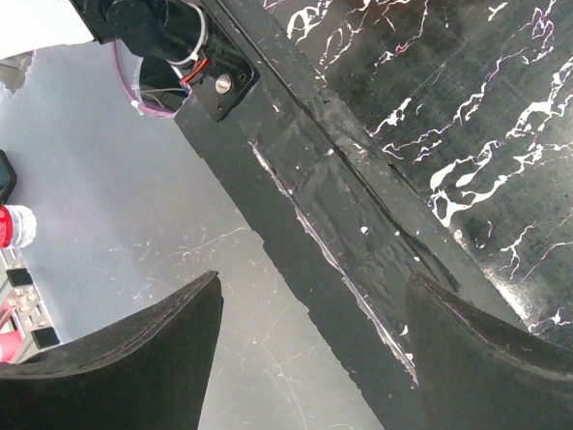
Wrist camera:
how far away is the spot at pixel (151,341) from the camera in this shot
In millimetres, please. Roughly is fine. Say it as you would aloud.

Eighty-seven millimetres.

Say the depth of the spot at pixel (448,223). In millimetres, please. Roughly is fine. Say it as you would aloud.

Three hundred twenty-two millimetres.

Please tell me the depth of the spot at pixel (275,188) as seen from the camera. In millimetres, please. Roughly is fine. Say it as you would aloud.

Four hundred thirteen millimetres.

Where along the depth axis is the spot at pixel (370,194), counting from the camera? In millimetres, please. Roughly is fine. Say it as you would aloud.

Three hundred sixty-three millimetres.

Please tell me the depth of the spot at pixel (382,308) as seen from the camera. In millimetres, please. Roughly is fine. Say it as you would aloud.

Three hundred fifty-four millimetres.

